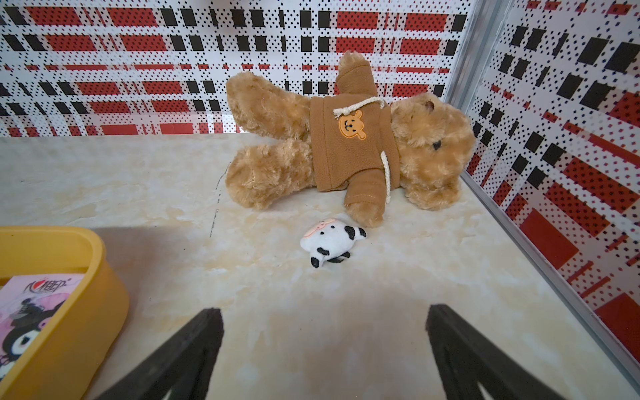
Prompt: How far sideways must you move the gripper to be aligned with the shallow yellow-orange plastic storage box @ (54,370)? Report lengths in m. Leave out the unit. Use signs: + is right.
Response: -0.153

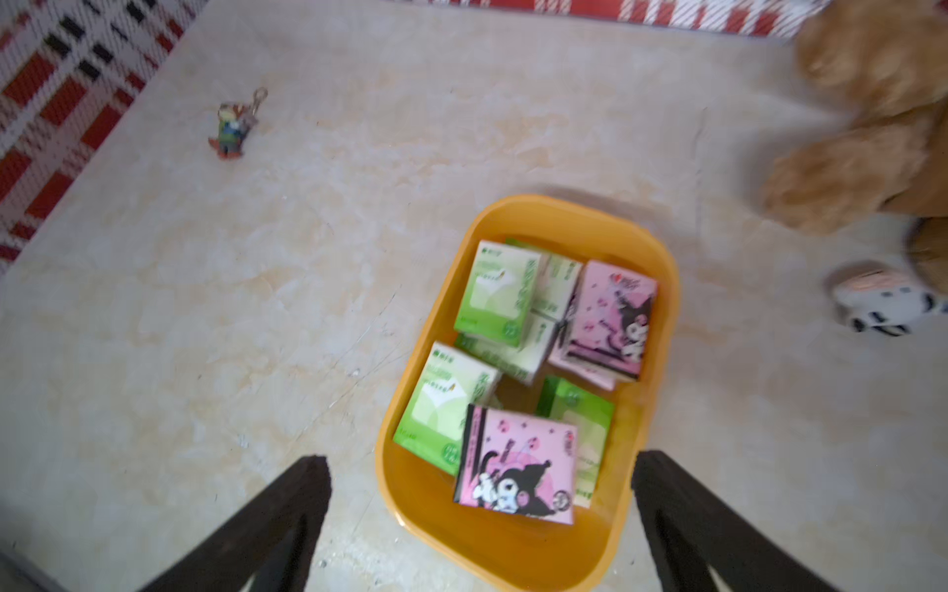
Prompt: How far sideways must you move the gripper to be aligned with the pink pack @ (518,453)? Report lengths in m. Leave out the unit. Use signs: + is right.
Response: 0.027

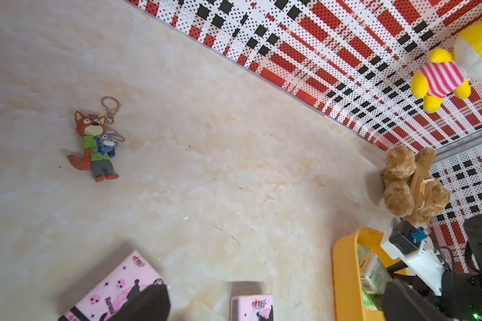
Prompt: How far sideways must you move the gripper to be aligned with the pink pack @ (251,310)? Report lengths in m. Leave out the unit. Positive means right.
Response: -0.029

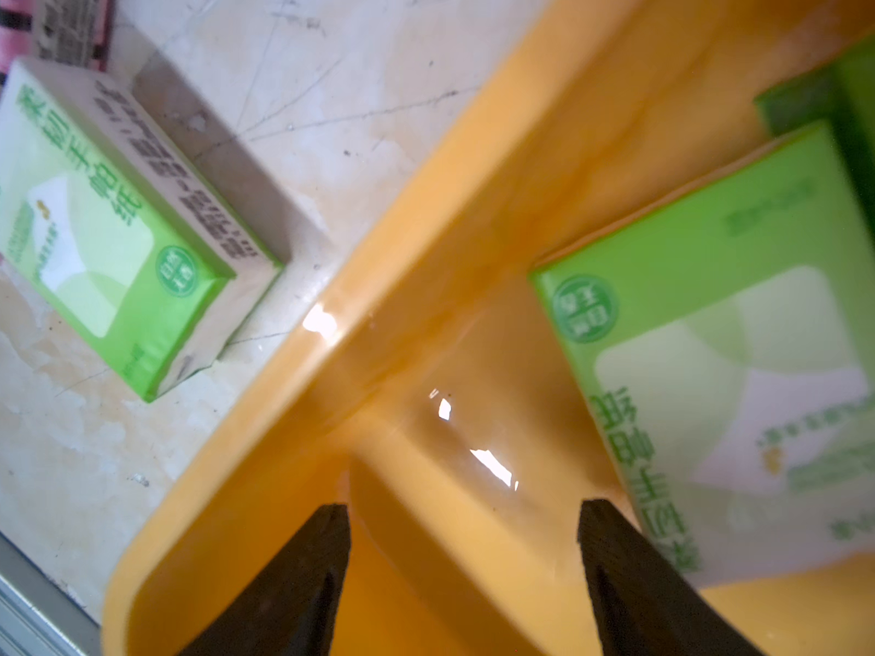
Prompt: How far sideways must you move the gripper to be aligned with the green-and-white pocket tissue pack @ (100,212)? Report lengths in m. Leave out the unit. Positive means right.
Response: -0.096

